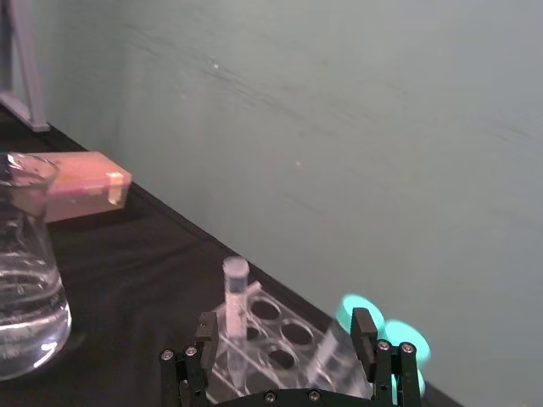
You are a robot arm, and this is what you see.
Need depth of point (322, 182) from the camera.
Depth: 77.3 centimeters.
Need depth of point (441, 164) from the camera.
Depth: 64.3 centimeters.
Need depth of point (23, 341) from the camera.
Depth: 23.4 centimeters.
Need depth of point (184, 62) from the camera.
Depth: 89.1 centimeters.
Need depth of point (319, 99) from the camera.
Depth: 73.8 centimeters.
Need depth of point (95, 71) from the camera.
Depth: 106.7 centimeters.
